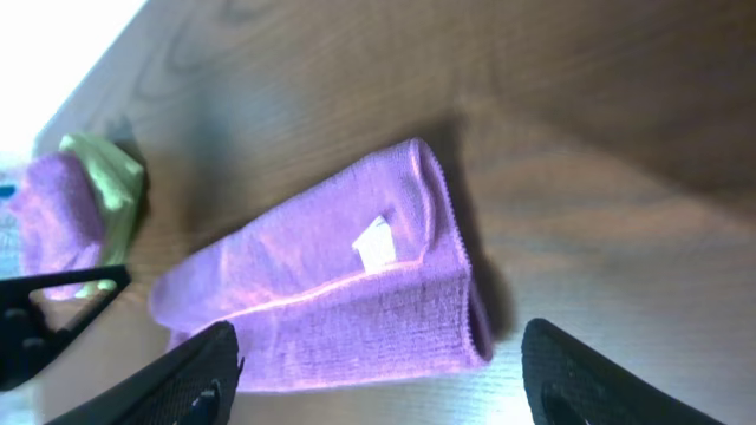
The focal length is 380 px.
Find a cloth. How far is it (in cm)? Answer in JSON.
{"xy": [343, 325], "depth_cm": 22.4}
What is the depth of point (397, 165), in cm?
19.2
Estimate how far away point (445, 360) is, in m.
0.18
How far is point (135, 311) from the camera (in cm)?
44.2
